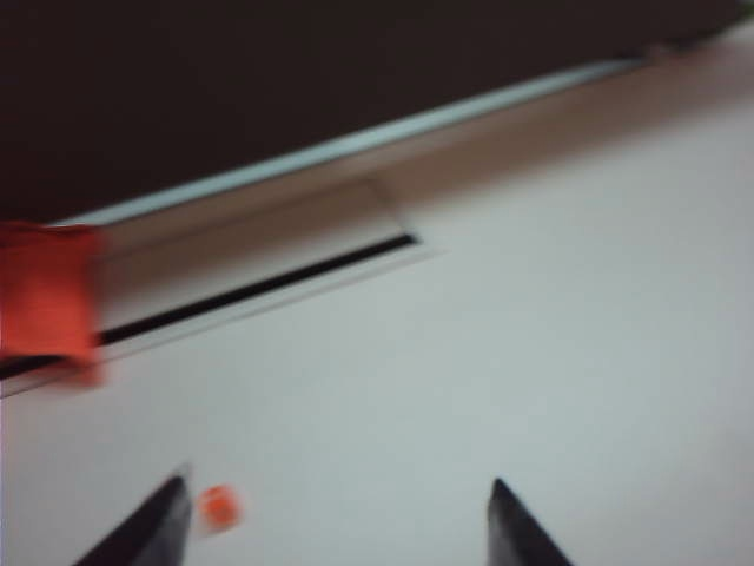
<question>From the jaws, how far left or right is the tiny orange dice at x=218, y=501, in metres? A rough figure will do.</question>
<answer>0.07 to the left</answer>
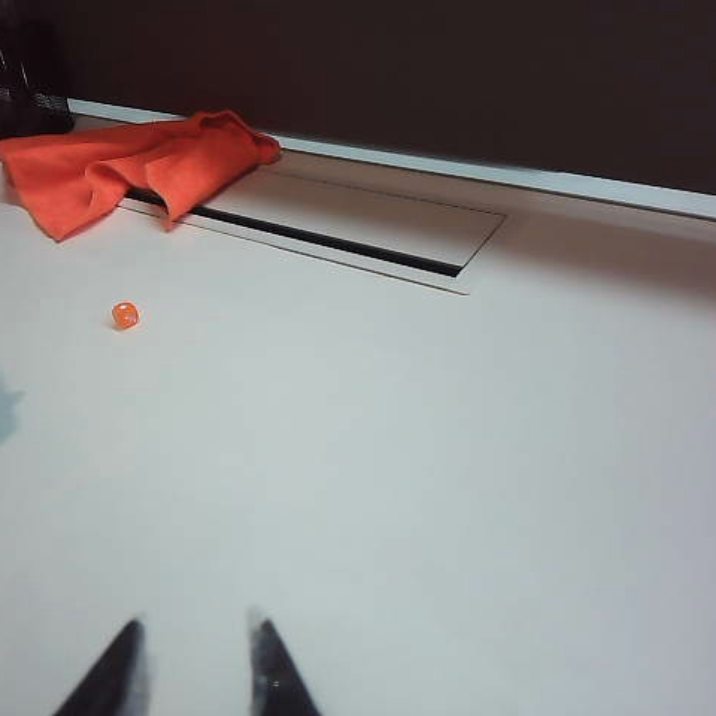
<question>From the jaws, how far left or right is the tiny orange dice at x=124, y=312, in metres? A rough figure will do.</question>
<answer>0.08 to the left</answer>
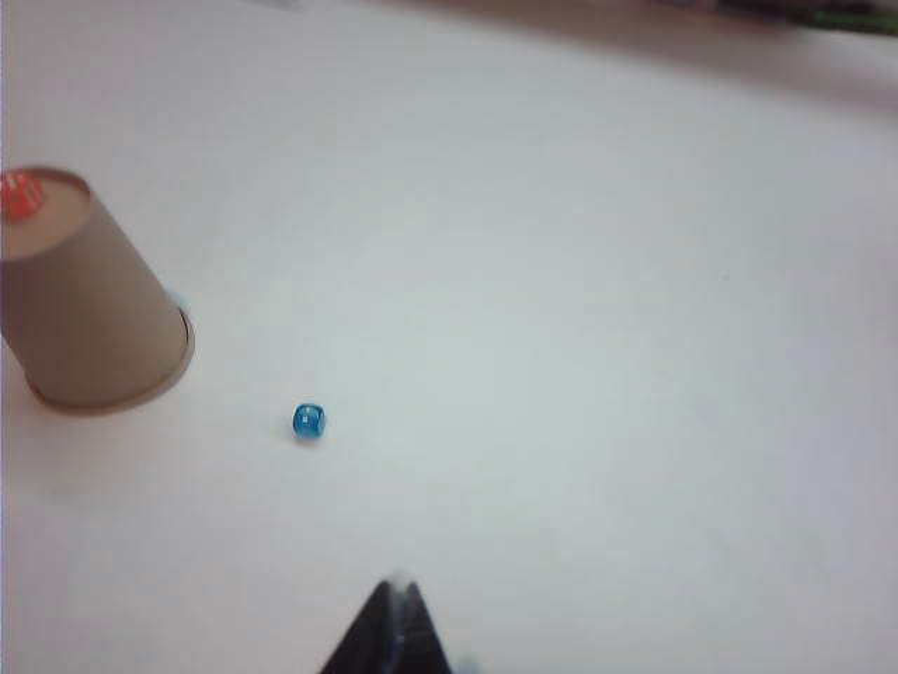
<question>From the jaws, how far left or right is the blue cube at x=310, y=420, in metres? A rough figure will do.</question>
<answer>0.06 to the left</answer>
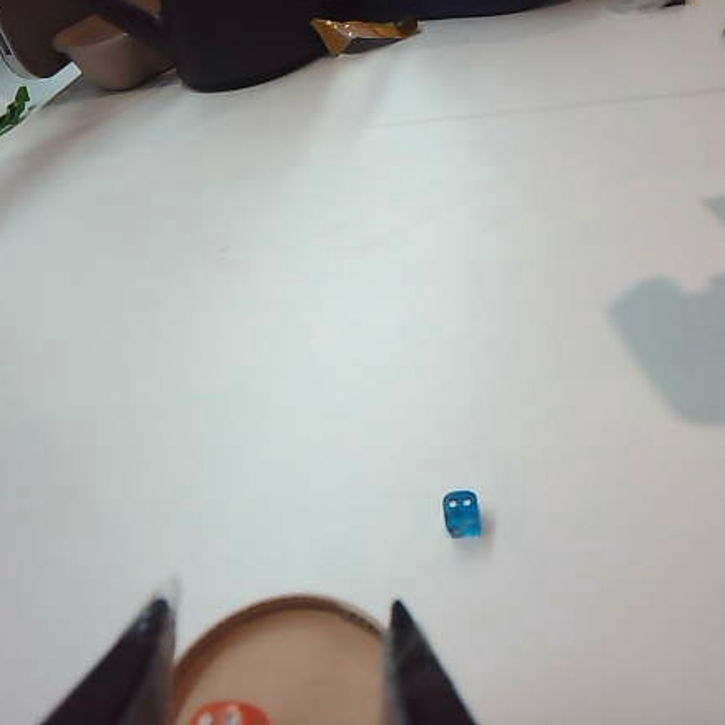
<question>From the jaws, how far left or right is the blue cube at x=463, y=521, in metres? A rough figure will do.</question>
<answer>0.05 to the right</answer>
